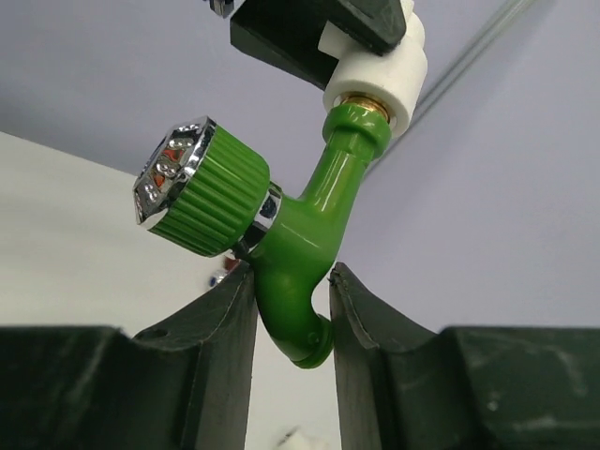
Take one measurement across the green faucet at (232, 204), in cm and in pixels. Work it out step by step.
Actual span ≈ 6.9 cm
Edge pixels: (138, 178), (342, 235)
Span in pixels = √((342 - 138)² + (235 - 178)²) = 212 px
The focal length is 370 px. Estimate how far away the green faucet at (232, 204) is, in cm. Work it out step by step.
Distance from the camera = focal length · actual span / span in pixels = 370 · 6.9 / 212 = 12.0 cm
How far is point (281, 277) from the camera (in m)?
0.122
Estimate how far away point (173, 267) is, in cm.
51.7
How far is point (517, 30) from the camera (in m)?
0.701
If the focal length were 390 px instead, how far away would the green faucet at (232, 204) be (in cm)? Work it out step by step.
Distance from the camera = focal length · actual span / span in pixels = 390 · 6.9 / 212 = 12.7 cm
